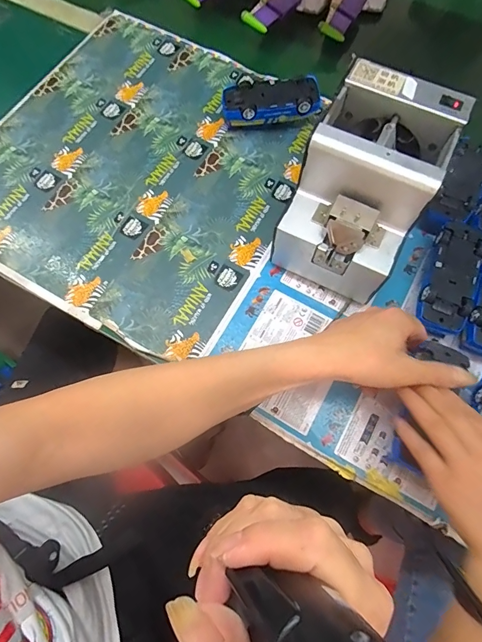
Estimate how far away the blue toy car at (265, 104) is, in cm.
50.4
